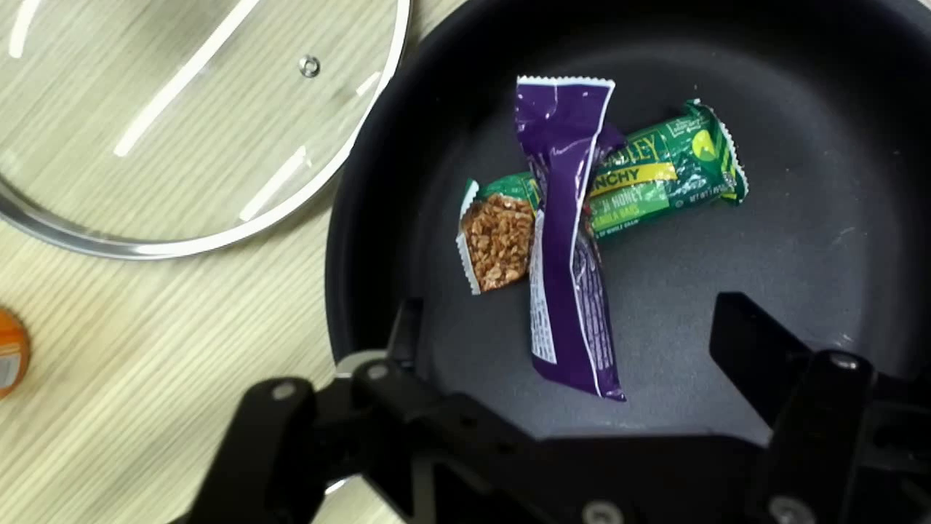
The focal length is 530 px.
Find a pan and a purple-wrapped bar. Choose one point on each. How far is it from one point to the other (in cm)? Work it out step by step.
Pan: at (785, 255), depth ≈ 26.1 cm
Purple-wrapped bar: at (564, 225), depth ≈ 22.2 cm
Difference across the image ≈ 11.6 cm
Depth difference = 26.1 − 22.2 = 3.9 cm
Total distance = √(difference across the image² + depth difference²) = √(11.6² + 3.9²) = 12.2 cm
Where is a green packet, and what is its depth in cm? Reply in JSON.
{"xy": [665, 174], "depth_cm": 24.0}
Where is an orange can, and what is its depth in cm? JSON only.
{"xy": [10, 349], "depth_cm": 27.5}
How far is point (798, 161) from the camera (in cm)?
25.9
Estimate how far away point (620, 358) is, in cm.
26.6
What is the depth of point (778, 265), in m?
0.26
